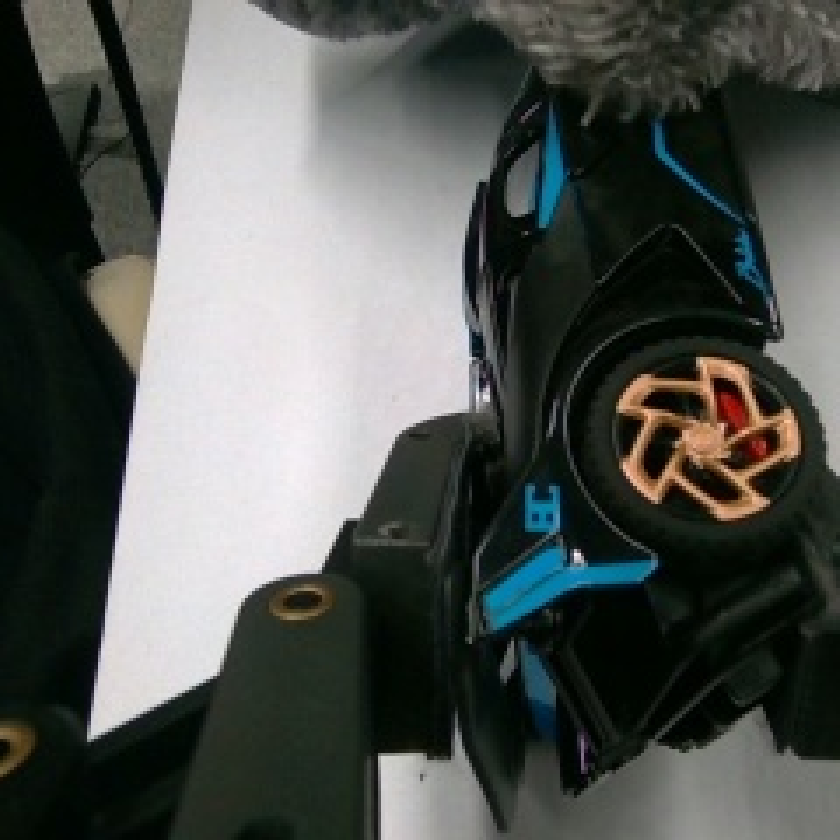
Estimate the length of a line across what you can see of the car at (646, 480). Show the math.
Actual size ≈ 6.5 cm
Endpoints: (642, 119), (649, 742)
Size in the image = √((649 − 642)² + (742 − 119)²) = 623 px
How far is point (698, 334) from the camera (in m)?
0.068
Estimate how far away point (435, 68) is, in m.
0.200
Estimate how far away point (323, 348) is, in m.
0.157
